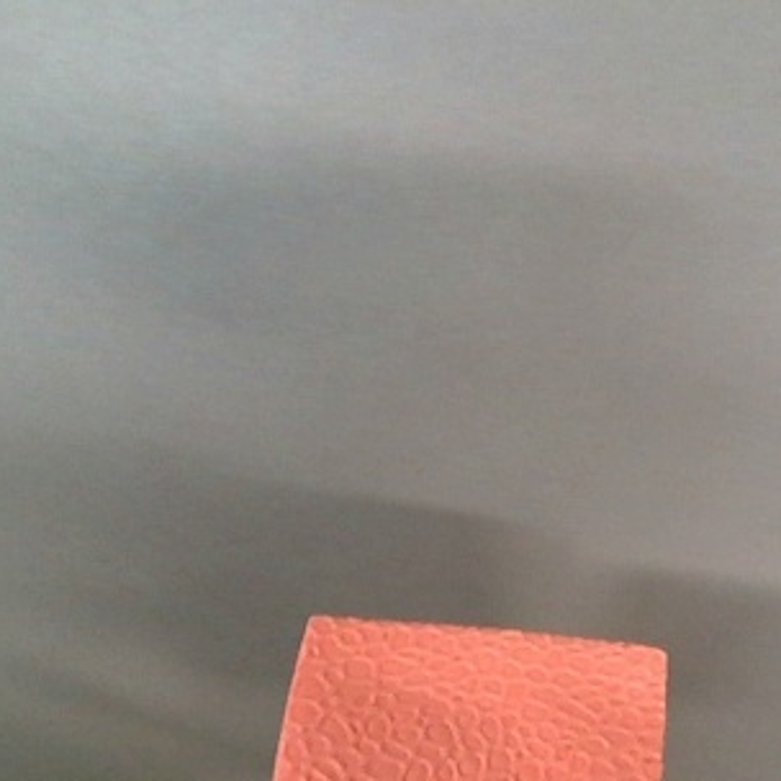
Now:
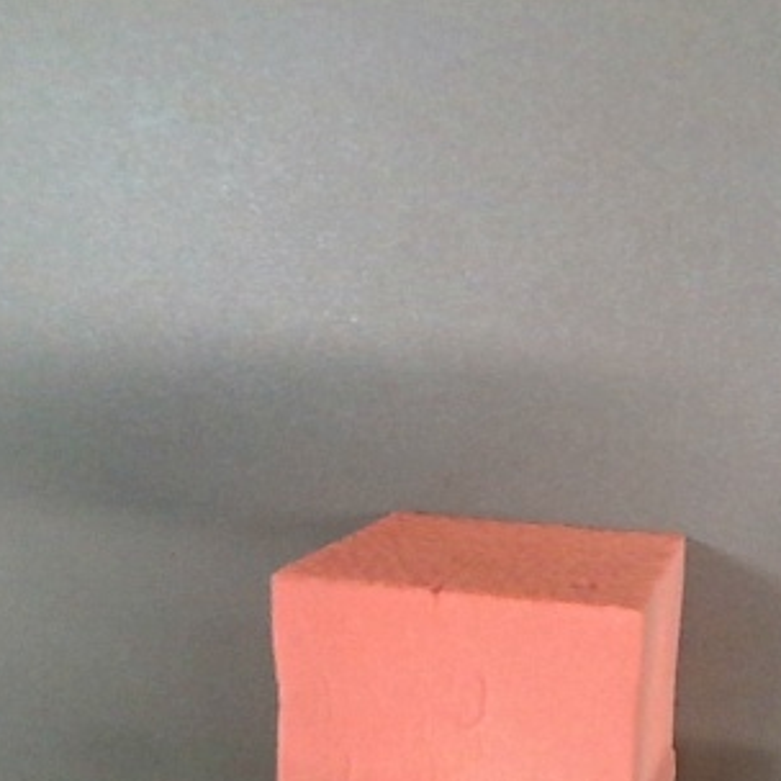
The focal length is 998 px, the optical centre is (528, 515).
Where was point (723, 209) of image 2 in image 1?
[94, 235]
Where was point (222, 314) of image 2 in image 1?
out of view
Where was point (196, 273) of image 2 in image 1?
out of view
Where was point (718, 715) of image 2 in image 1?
[129, 597]
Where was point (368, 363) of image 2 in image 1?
out of view
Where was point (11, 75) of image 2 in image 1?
out of view
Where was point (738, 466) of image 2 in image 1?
[123, 423]
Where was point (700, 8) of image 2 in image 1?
[64, 82]
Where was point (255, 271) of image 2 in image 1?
out of view
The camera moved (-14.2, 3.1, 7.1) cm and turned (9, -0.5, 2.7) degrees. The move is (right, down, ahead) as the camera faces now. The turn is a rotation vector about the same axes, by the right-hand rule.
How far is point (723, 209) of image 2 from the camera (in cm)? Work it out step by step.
Same point in image 1: (94, 235)
Lens distortion: small
Without the rotation = (94, 235) rotated by (-9, 0.5, -2.7) degrees = (108, 419)
Shift in x = 108 − 723 = -615 px
Pixels from centre = 108 − 528 = -420 px
Depth = (focal length × move right − pixels from centre × move ahead) ÷ shift = (998 × (-14.2) − (-420) × 7.1) ÷ (-615) = (-14171.6 − (-2982)) ÷ (-615) = -11189.6 ÷ (-615) = 18.2 cm
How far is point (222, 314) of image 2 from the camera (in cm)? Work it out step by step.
Same point in image 1: out of view, so can't triangulate
Estimated depth ≈ 20.5 cm
